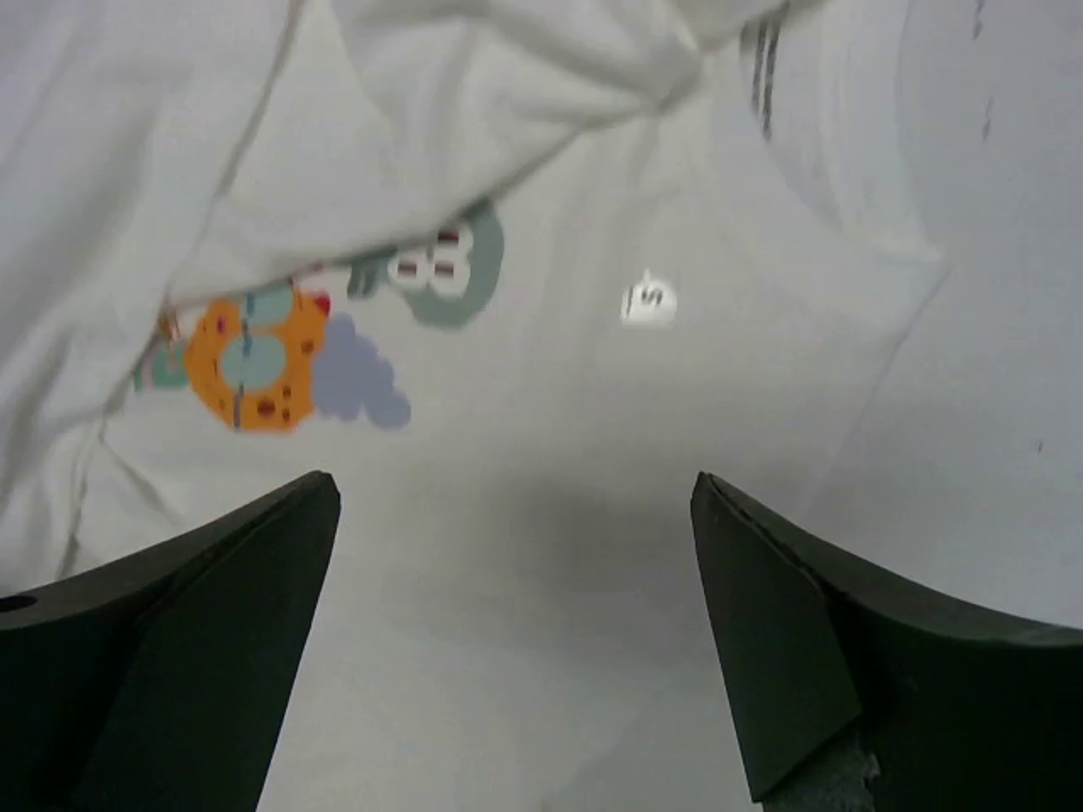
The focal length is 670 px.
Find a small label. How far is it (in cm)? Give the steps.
Position in the image: (647, 301)
Endpoints: (623, 298), (676, 298)
Apparent size = 676 − 623 = 53 px
Physical size ≈ 1.9 cm
Depth = focal length × physical size ÷ apparent size = 670 × 1.9 ÷ 53 = 24.0 cm
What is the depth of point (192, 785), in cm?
8.9
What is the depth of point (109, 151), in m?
0.274
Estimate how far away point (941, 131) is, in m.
0.223
